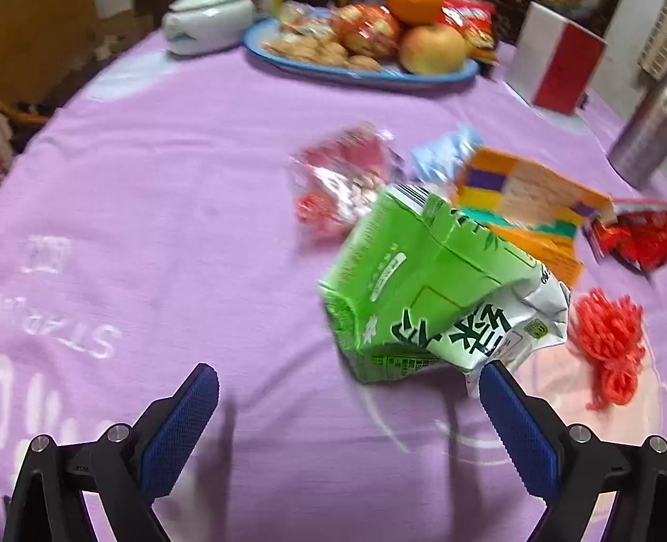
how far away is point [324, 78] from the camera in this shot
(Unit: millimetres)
Somewhere near 296mm.
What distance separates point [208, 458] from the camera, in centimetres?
12.3cm, roughly.
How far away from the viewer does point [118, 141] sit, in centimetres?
About 24.1cm from the camera.
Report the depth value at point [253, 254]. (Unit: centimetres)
Depth: 18.3cm.
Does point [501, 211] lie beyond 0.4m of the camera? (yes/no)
no
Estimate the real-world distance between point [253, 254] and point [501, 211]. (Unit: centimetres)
roughly 14.6cm
